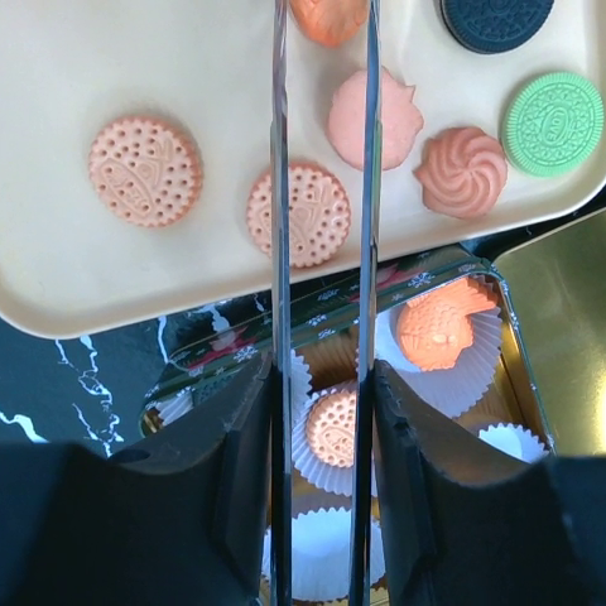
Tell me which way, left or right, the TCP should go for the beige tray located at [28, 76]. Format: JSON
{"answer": "left"}
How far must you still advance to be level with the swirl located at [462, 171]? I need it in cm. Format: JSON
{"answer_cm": 10.6}
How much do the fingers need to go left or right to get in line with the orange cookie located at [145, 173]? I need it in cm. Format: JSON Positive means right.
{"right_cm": -8.0}
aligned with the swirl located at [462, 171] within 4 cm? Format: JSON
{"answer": false}
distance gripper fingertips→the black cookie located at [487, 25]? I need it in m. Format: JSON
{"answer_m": 0.160}
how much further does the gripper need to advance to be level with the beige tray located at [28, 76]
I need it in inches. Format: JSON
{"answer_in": 5.1}
